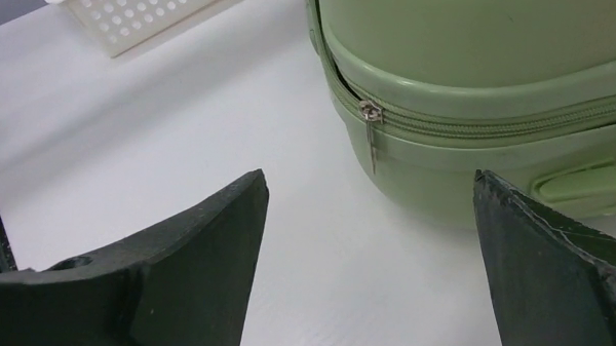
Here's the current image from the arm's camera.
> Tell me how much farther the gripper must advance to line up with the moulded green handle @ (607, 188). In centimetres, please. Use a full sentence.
The gripper's remaining advance to be level with the moulded green handle @ (607, 188) is 2.8 centimetres.
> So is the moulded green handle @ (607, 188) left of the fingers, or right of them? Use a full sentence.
The lateral correction needed for the moulded green handle @ (607, 188) is to the right.
